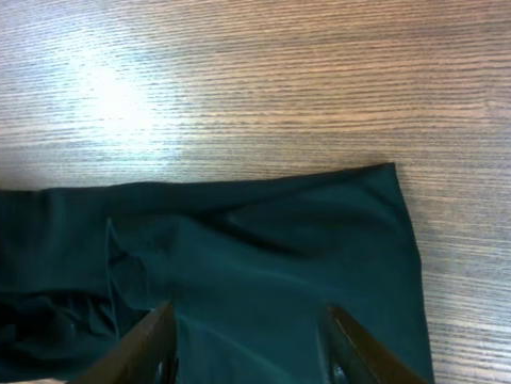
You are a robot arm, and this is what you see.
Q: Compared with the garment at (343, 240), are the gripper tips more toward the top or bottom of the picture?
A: Bottom
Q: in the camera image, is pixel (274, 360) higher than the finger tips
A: No
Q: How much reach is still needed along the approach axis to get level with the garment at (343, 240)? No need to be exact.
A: About 0.11 m
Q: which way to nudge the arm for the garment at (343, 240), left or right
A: Right
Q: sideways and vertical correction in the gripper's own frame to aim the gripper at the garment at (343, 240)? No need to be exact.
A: Right 0.05 m; down 0.05 m
